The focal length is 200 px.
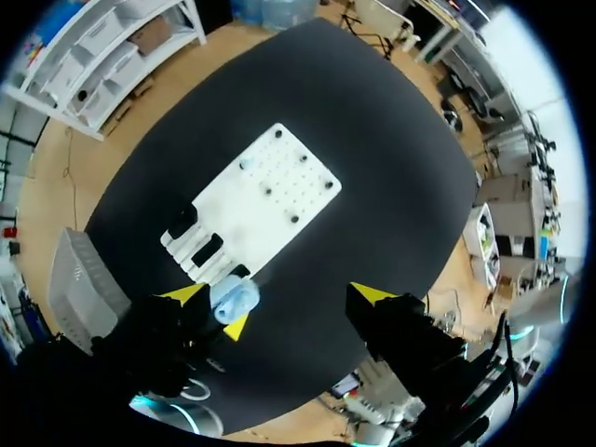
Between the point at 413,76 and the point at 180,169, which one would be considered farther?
the point at 413,76

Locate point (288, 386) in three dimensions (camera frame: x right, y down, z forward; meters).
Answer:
(0.004, 0.367, 0.308)

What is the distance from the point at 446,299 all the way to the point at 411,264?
129.2cm

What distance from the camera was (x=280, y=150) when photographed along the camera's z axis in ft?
1.053

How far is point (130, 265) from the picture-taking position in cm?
29.8

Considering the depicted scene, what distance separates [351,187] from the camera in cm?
33.3

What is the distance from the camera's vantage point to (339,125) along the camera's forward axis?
1.102ft

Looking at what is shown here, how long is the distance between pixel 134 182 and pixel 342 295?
0.457 m

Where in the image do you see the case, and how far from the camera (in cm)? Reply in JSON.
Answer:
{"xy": [233, 296], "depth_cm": 16.9}

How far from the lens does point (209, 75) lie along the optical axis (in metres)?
0.334

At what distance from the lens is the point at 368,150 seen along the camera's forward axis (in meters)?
0.339

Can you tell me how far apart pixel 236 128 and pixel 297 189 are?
0.158m

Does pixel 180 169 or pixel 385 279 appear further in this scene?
pixel 385 279

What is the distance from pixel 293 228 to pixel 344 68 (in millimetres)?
381

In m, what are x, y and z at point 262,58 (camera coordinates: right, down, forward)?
(-0.053, -0.352, 0.328)

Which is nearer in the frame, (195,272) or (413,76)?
(195,272)

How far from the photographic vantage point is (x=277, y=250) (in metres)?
0.316

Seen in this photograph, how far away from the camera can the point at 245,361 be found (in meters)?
0.306
